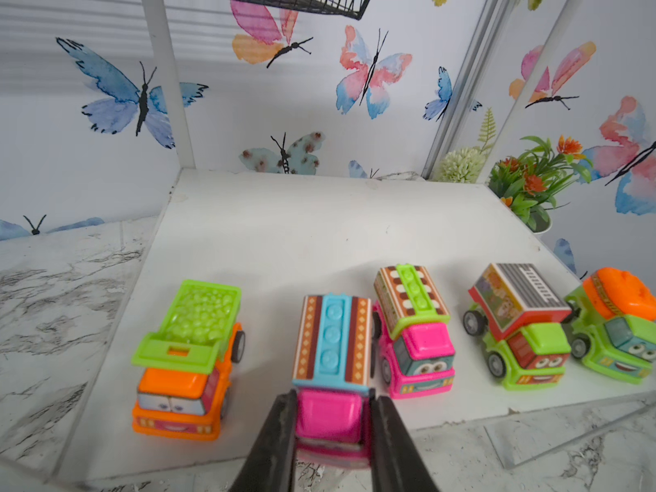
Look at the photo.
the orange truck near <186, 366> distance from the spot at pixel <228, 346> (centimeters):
1.9
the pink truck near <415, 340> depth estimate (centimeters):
11.0
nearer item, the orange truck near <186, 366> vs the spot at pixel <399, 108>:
orange truck near <186, 366>
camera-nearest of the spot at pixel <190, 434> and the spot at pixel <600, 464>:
spot at pixel <190, 434>
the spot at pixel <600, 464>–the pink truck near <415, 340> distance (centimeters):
32.9
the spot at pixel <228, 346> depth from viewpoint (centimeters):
10.6
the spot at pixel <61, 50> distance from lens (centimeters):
27.9
